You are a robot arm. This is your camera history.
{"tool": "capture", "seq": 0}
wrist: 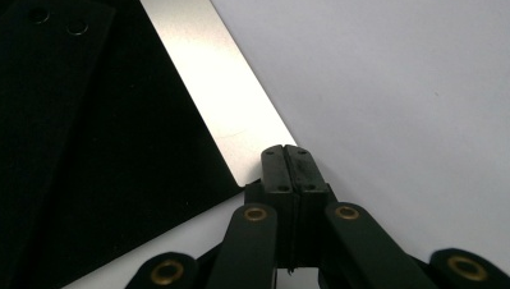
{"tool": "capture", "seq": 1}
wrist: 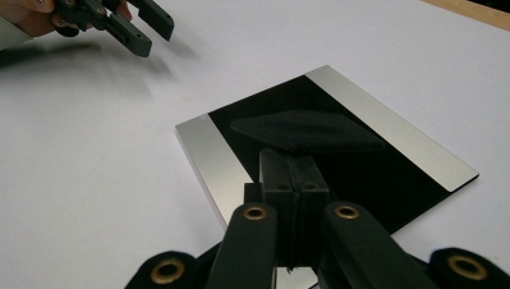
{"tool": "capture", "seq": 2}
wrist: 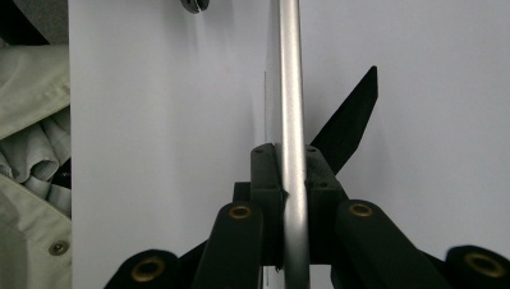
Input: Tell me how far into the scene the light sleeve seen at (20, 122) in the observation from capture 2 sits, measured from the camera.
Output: From the lens, the light sleeve seen at (20, 122) in the observation from capture 2 is about 12.4 inches away.
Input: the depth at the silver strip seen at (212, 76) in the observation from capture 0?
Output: The distance between the camera and the silver strip seen at (212, 76) in the observation from capture 0 comes out to 4.2 inches.
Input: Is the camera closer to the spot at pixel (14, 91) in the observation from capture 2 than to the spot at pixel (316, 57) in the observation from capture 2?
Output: No
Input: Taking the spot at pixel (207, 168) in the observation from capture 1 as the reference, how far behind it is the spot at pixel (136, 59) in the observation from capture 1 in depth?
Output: The depth of the spot at pixel (136, 59) in the observation from capture 1 exceeds that of the spot at pixel (207, 168) in the observation from capture 1 by 4.1 inches.
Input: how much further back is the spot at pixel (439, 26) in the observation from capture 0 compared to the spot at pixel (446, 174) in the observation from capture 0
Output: Seen from the camera, the spot at pixel (439, 26) in the observation from capture 0 lies further off than the spot at pixel (446, 174) in the observation from capture 0 by about 0.9 inches.
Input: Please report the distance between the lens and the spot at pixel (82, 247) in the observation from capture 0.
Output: From where the picture was taken, the spot at pixel (82, 247) in the observation from capture 0 is about 3.4 inches away.
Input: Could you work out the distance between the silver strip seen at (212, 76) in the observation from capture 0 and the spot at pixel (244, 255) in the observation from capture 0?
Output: Measured in 3D, the distance from the silver strip seen at (212, 76) in the observation from capture 0 to the spot at pixel (244, 255) in the observation from capture 0 is 2.9 inches.
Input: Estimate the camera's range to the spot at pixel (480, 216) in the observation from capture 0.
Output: The spot at pixel (480, 216) in the observation from capture 0 lies at roughly 4.8 inches from the camera.
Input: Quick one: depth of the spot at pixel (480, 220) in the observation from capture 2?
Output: Relative to the camera, the spot at pixel (480, 220) in the observation from capture 2 sits at a depth of 10.0 inches.
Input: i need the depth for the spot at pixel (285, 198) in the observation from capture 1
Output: In camera coordinates, the spot at pixel (285, 198) in the observation from capture 1 has a depth of 3.1 inches.
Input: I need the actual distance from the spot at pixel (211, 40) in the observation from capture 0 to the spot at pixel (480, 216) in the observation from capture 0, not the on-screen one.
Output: Between the spot at pixel (211, 40) in the observation from capture 0 and the spot at pixel (480, 216) in the observation from capture 0, the distance is 5.6 inches.
